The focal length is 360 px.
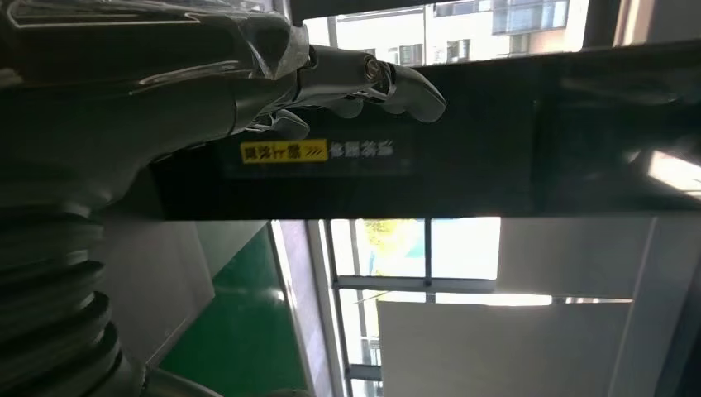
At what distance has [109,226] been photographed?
14.91 inches
